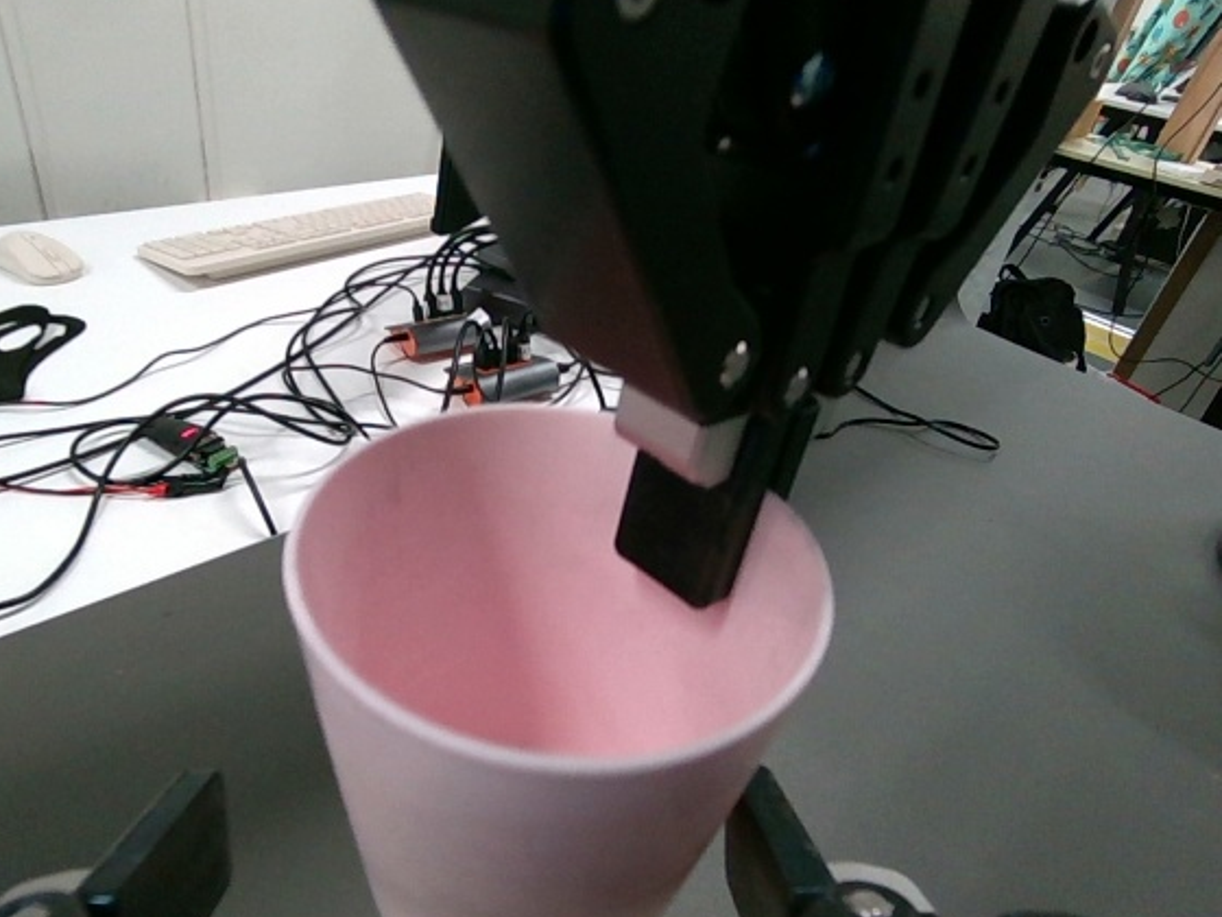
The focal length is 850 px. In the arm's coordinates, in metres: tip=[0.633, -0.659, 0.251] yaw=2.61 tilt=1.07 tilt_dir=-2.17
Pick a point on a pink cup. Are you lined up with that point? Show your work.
Pink cup: at (550, 732)
Going straight down, the gripper lands at: (477, 822)
Gap right in the image ~ 0.017 m
Gap up in the image ~ 0.032 m
Image right, in the arm's axes = (cos(yaw), sin(yaw)) = (cos(2.61), sin(2.61)) = (-0.862, 0.507)
Image up, in the arm's axes = (-sin(yaw), cos(yaw)) = (-0.507, -0.862)
Move = gap right * image right + gap up * image up = 0.017 * (-0.862, 0.507) + 0.032 * (-0.507, -0.862) = (-0.031, -0.019) m
Target = tip + move = (0.633, -0.659) + (-0.031, -0.019) = (0.602, -0.678) m
Length of the move = sqrt((-0.031)**2 + (-0.019)**2) = 0.036 m
Lined up (within 0.02 m)? 0.036 >= 0.02, so no
